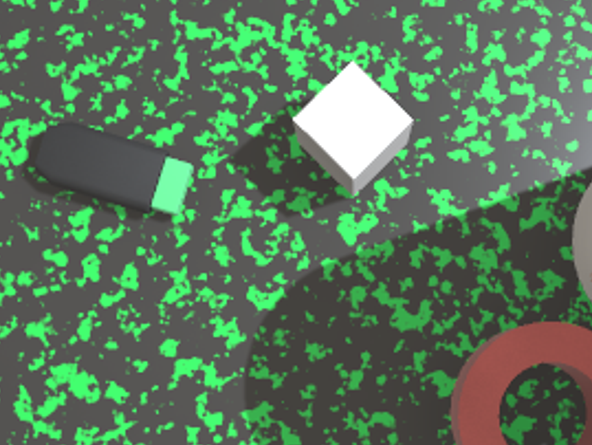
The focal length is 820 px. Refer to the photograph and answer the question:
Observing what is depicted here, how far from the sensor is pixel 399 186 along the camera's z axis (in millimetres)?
265

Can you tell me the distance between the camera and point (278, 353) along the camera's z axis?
0.847 ft

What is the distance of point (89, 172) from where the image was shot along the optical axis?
264 mm

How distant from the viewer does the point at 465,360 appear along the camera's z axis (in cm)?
25.4

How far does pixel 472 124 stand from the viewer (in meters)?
0.267

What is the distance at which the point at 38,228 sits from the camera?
0.270 m

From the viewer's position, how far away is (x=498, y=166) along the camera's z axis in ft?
0.867

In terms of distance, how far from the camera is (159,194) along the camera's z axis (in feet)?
0.863
